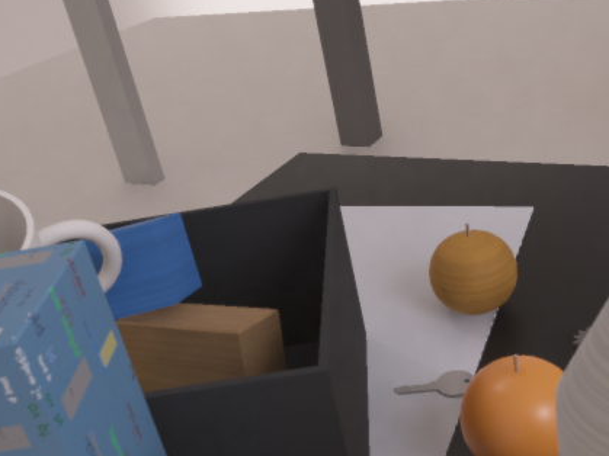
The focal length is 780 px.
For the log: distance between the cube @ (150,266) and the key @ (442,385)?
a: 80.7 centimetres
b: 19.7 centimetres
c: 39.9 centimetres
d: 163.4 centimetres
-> b
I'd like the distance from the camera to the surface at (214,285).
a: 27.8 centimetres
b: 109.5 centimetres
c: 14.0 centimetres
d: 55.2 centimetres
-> d
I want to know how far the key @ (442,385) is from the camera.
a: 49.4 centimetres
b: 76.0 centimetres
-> a
